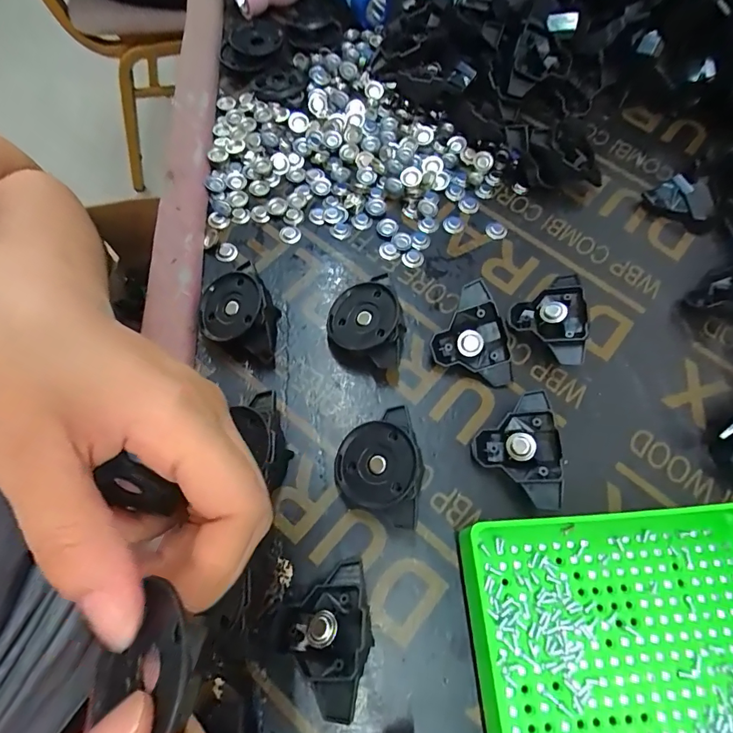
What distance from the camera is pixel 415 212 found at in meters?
0.296

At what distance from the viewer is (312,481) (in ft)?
0.757

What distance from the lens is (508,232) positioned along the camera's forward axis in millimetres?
294

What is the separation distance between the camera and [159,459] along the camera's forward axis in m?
0.129

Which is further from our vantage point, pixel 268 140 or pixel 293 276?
pixel 268 140

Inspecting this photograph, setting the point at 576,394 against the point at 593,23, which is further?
the point at 593,23

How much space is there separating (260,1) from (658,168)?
0.346 meters

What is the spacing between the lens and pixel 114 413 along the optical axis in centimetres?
12.5

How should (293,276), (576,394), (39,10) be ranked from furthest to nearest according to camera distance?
(39,10) > (293,276) > (576,394)

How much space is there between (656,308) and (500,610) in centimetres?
21.2

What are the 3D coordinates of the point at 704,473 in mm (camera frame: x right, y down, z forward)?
(188, 59, 238)

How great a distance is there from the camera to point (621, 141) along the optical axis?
1.073ft

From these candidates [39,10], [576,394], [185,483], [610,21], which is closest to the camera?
[185,483]

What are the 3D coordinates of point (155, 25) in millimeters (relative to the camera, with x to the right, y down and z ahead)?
(-393, -637, 798)

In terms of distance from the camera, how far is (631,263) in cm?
28.6

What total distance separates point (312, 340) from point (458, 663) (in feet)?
0.602

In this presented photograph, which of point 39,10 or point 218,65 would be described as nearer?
point 218,65

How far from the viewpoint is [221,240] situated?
0.937 ft

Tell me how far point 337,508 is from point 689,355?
0.234 metres

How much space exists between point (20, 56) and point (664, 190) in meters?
2.091

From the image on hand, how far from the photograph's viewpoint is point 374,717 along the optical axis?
192 millimetres

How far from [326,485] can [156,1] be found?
95.8 centimetres

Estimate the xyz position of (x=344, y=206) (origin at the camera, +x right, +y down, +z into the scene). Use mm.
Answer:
(-15, -110, 296)
